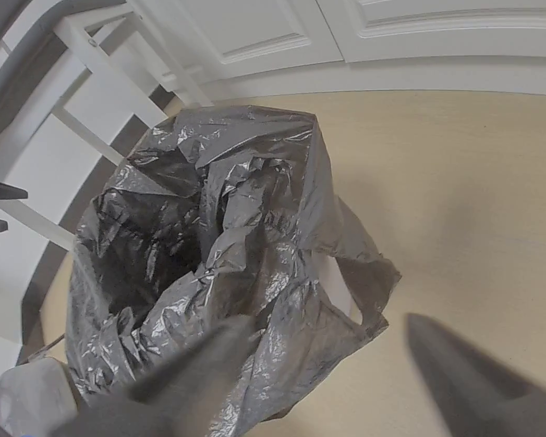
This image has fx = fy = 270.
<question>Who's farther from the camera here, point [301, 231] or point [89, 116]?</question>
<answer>point [89, 116]</answer>
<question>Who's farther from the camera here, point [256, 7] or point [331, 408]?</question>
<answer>point [256, 7]</answer>
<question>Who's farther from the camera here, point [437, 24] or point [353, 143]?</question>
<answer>point [353, 143]</answer>
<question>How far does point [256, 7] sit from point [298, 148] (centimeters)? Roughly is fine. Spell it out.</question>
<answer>forty-four centimetres</answer>
